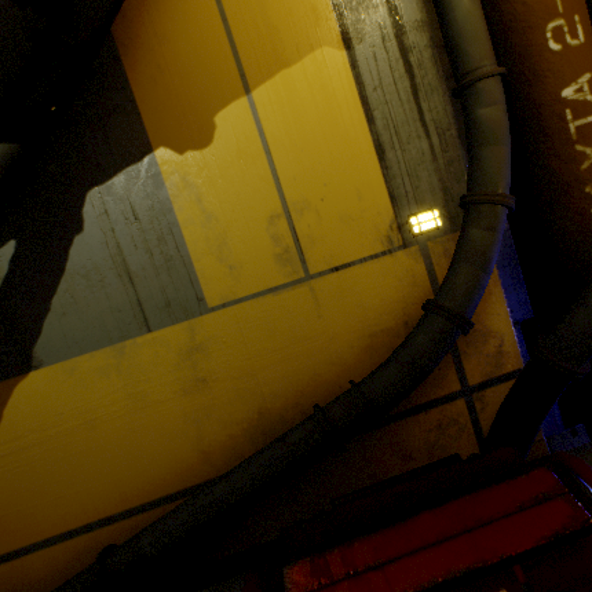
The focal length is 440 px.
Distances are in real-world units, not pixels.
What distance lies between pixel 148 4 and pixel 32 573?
354 cm

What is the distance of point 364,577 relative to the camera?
5.83ft

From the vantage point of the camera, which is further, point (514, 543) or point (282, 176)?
point (282, 176)

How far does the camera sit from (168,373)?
9.20ft

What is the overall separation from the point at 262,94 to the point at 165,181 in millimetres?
793

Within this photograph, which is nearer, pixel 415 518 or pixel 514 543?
pixel 514 543

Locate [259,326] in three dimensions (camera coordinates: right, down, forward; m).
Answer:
(-0.22, 0.19, 2.81)

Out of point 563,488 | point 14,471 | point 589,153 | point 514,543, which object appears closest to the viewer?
point 514,543

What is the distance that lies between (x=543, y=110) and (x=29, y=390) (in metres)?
3.56

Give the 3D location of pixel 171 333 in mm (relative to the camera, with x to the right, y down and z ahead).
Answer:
(-767, 234, 2789)

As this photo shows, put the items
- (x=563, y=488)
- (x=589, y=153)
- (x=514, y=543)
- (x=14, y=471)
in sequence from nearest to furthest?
(x=514, y=543) → (x=563, y=488) → (x=589, y=153) → (x=14, y=471)

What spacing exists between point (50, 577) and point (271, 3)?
3807 millimetres

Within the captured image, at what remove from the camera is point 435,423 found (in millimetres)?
2912

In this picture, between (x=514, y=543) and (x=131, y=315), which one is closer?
(x=514, y=543)

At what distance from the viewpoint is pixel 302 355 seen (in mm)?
2838

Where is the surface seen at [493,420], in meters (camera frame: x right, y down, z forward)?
(1.32, 0.82, 2.85)

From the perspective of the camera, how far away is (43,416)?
278 cm

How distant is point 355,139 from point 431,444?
206 centimetres

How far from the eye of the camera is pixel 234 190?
9.02 feet

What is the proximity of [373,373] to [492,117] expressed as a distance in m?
1.67

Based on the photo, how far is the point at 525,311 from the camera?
132 inches

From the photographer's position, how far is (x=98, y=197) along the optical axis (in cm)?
272

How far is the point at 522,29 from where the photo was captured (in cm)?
257
